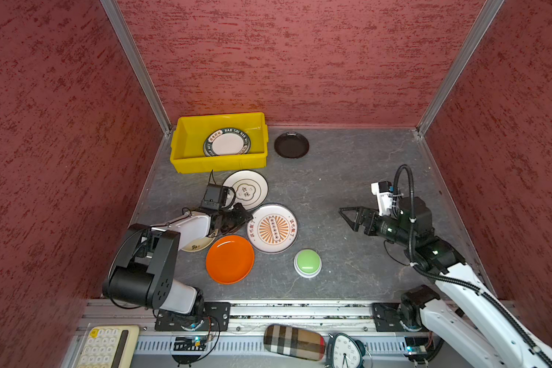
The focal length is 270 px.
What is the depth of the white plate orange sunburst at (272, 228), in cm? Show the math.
True size ≈ 17.2 cm
Edge pixels: (272, 203), (272, 253)
Apparent size = 253 - 203 = 50 px
Distance from the camera = focal length * true size / apparent size = 270 * 17.2 / 50 = 92.9 cm
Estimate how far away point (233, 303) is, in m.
0.785
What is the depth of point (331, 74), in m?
1.061
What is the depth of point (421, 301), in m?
0.650
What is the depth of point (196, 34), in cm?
94.1
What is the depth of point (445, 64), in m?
1.043
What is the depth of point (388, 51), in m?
0.989
